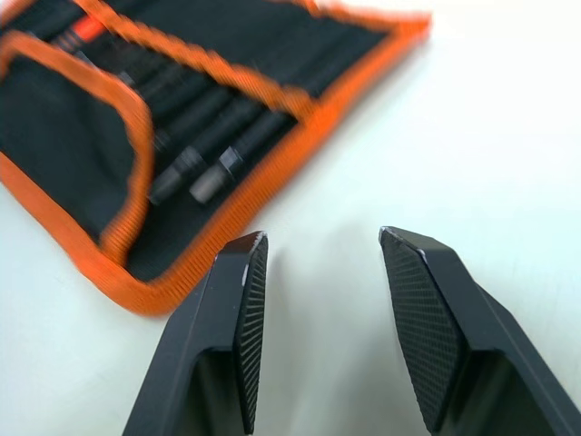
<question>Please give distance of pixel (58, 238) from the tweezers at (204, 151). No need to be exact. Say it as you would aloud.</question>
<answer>Two inches.</answer>
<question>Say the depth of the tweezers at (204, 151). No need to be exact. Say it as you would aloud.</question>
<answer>Five inches.</answer>
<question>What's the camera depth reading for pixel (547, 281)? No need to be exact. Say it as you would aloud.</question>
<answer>Four inches.</answer>
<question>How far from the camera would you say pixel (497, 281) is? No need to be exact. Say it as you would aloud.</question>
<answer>Four inches.</answer>
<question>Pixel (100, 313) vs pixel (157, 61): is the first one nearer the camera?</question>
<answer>Yes.</answer>
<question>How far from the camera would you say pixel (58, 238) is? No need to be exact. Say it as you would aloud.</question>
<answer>Five inches.</answer>
